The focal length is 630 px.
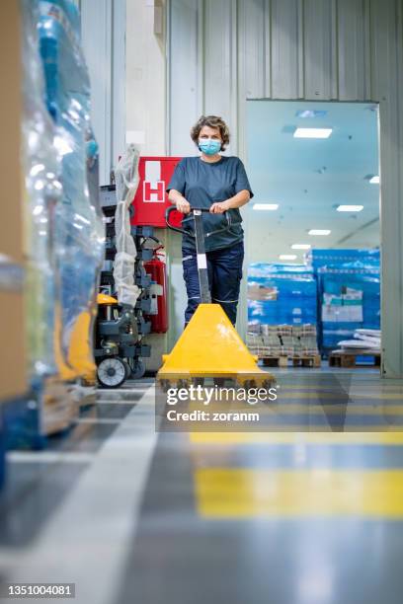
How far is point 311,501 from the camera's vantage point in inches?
44.1

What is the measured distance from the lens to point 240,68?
6961 mm

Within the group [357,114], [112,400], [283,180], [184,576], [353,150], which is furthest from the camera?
[283,180]

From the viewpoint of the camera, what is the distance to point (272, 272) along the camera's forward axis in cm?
1145

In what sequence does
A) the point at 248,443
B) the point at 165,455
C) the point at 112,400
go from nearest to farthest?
1. the point at 165,455
2. the point at 248,443
3. the point at 112,400

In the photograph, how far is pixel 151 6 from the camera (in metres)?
6.74

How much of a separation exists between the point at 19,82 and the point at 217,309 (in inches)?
112

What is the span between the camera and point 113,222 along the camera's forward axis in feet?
18.0

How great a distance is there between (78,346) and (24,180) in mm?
620

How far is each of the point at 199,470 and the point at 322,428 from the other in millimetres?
1009

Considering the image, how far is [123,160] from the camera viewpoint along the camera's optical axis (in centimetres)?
552

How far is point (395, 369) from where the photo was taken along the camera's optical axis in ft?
22.9

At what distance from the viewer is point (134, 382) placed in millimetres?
4883

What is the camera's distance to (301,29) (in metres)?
7.07

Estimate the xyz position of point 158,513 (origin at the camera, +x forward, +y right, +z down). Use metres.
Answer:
(0.91, -0.06, 0.30)

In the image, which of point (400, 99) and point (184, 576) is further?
point (400, 99)

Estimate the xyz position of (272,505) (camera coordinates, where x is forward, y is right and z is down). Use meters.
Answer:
(1.07, 0.12, 0.35)

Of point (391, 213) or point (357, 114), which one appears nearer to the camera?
point (391, 213)

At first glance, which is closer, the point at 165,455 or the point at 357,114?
the point at 165,455

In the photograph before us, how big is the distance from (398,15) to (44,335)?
25.5 ft

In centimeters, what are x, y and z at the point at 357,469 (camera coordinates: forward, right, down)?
(150, 37, 40)

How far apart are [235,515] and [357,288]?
11051 mm

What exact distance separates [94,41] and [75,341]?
649 centimetres
